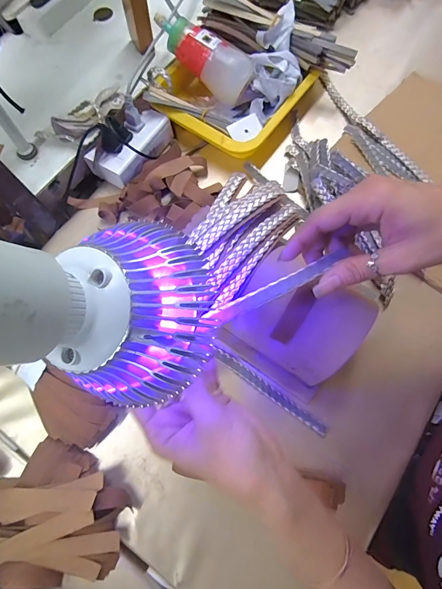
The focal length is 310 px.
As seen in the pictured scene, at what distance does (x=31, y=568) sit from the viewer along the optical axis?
1.006 ft

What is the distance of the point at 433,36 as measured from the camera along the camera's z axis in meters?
0.56

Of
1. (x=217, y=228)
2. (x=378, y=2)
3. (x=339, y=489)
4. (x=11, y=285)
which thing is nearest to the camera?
(x=11, y=285)

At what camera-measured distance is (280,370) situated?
0.37 meters

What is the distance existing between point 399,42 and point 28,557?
885 mm

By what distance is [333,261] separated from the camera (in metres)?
0.25

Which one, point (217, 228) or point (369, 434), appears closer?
point (217, 228)

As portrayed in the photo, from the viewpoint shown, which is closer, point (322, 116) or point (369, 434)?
point (369, 434)

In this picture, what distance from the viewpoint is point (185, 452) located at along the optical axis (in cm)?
21.1

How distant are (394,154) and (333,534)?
468 millimetres

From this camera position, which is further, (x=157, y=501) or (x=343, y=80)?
(x=343, y=80)

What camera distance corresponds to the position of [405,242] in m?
0.21

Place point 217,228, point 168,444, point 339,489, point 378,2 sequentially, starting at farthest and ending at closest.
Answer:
1. point 378,2
2. point 339,489
3. point 217,228
4. point 168,444

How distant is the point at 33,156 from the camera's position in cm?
44.5

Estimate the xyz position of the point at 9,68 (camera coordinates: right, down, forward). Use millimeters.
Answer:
(-335, -357, 489)

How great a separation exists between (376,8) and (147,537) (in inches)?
33.79

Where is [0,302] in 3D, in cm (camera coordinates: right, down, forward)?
(-5.4, 0.2, 7.5)

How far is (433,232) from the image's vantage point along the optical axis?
20.5 centimetres

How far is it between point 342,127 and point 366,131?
1.56 inches

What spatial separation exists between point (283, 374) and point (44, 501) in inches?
11.24

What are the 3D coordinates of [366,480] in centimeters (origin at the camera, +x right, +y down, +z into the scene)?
(16.1, 20.7, 35.3)

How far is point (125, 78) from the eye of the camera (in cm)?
48.6

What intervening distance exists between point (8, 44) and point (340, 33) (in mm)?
553
